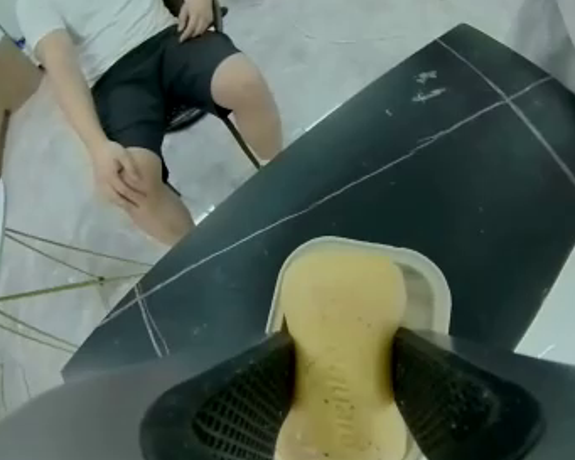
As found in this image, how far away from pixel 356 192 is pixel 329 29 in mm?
1603

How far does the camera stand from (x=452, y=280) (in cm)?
11.8

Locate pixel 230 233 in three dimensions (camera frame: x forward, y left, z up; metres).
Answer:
(0.160, 0.036, -0.002)

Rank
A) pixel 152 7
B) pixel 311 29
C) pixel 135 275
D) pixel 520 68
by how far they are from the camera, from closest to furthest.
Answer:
1. pixel 520 68
2. pixel 152 7
3. pixel 135 275
4. pixel 311 29

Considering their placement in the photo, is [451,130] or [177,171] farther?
[177,171]

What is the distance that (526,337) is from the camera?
0.10 metres

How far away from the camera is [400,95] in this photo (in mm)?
161

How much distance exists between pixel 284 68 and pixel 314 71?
0.18 m

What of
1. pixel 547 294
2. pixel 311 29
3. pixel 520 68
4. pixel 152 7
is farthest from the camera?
pixel 311 29

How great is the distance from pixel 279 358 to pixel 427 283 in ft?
0.29

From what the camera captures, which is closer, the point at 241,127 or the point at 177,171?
the point at 241,127

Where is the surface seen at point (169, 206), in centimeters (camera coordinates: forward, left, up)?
(67.6, 32.0, 5.9)

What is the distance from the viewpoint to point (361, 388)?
86 mm

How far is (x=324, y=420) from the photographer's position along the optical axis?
8.7cm

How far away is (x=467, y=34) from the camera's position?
166 millimetres

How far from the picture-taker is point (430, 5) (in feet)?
3.61

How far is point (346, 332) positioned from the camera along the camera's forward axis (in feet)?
0.30

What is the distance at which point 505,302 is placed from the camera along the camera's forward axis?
0.351 feet

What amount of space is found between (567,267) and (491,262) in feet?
0.19

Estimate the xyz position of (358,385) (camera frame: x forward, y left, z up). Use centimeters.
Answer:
(8.7, -2.5, -6.0)

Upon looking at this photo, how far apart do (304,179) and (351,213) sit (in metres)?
0.04

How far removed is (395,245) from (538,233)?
95 millimetres
